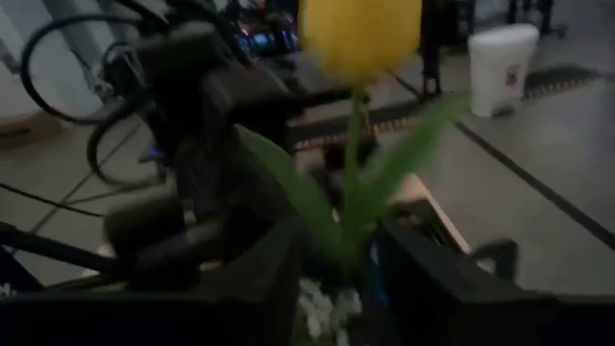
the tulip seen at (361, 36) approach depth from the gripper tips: 1.0 centimetres.
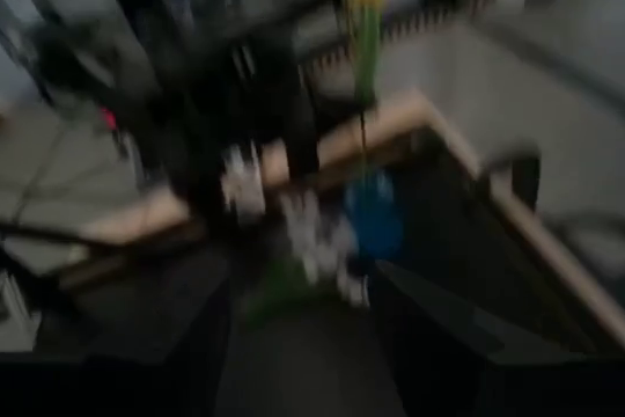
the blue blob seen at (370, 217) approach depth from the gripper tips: 32.7 centimetres.
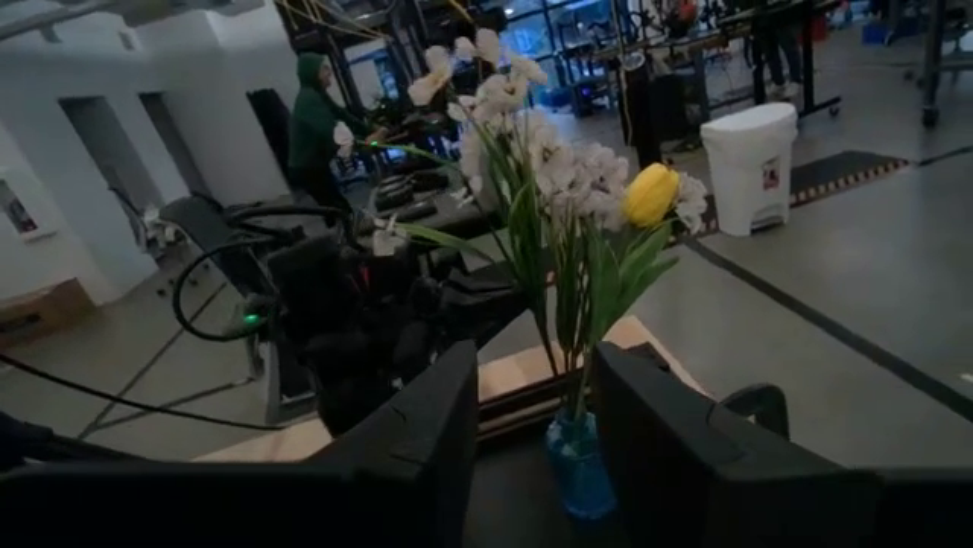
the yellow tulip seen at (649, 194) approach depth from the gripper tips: 27.0 centimetres.
